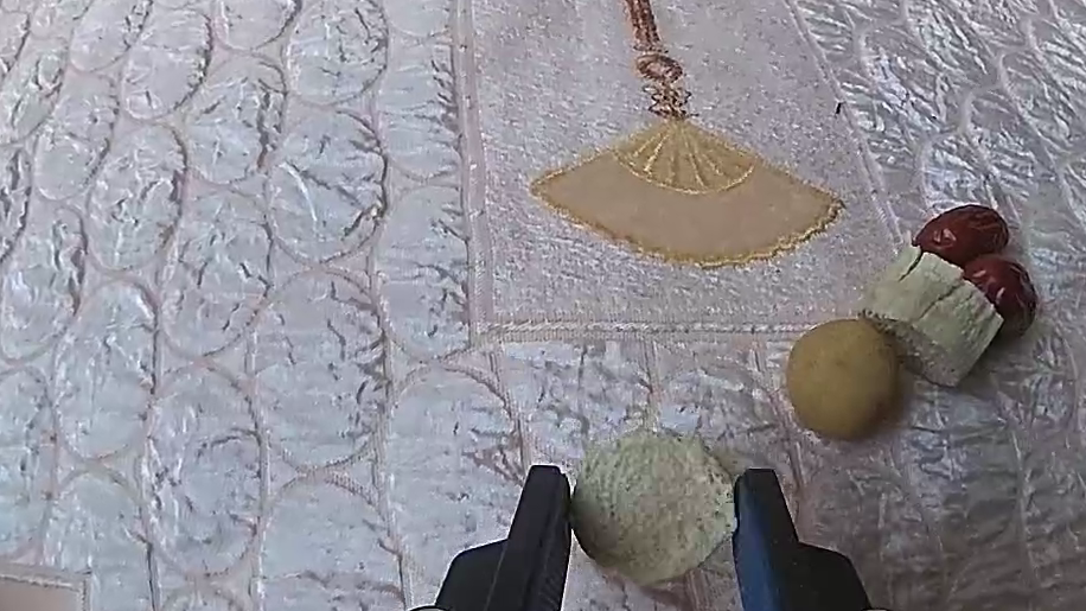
- Which horizontal direction in the frame leads the pale netted round fruit at (655,524) to the pale cut chunk?
[a] left [b] right
- [b]
- Determine if the yellowish round fruit at (842,376) sits right or left of the pale netted round fruit at (655,524) in the picture.
[a] right [b] left
- [a]
- Assess: is the yellowish round fruit at (842,376) narrow enough for a finger spread of 0.43 inches?
[a] Yes [b] No
- [b]
- Select down or up: on screen, which way is the yellowish round fruit at (842,376) from the pale netted round fruit at (655,524)?
[a] up [b] down
- [a]
- With respect to the picture, does the pale cut chunk head down or up to reach the pale netted round fruit at (655,524)?
[a] up [b] down
- [b]
